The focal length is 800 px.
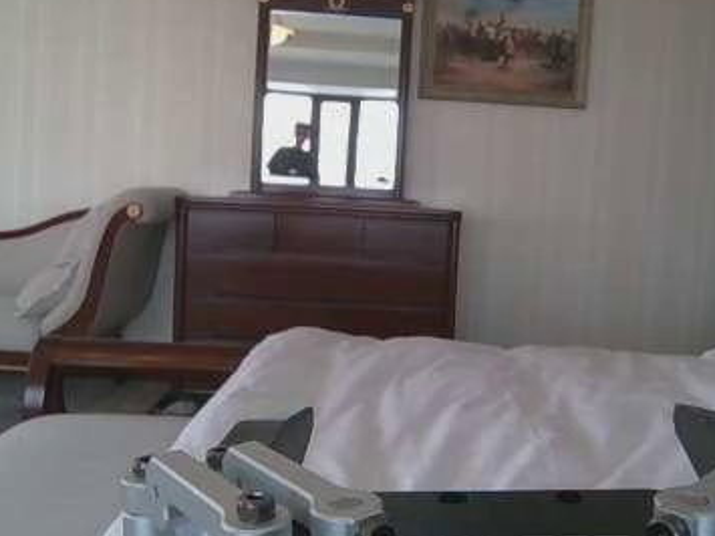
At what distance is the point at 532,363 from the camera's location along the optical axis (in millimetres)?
1638

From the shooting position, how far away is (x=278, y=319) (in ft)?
10.971

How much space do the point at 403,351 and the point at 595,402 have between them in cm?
42.8

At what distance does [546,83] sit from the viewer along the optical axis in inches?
145.77

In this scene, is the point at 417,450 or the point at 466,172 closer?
the point at 417,450

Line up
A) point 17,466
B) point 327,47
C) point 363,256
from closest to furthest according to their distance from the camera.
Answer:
point 17,466 < point 363,256 < point 327,47

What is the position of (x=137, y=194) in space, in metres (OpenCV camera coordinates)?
(-0.814, -0.278, 3.091)

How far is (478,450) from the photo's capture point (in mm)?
1064

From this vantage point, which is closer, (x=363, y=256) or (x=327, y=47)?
(x=363, y=256)

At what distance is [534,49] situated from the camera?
12.092 ft

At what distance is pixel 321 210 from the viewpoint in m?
3.299

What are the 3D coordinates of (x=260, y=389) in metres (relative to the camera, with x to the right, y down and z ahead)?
(-0.150, 0.193, 1.299)

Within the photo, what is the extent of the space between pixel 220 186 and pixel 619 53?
6.567 ft

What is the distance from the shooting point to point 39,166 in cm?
379.7

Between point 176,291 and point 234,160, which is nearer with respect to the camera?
point 176,291

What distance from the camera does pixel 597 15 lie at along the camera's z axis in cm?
367.0

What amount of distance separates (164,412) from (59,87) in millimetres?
1578

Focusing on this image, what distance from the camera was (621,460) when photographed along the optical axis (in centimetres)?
104.4

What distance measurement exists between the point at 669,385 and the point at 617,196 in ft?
8.115

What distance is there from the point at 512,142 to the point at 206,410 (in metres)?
2.860

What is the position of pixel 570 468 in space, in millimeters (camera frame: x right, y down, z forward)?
(273, 256, 997)

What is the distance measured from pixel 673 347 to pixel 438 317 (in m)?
1.342

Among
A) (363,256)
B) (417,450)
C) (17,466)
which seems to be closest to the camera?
(417,450)
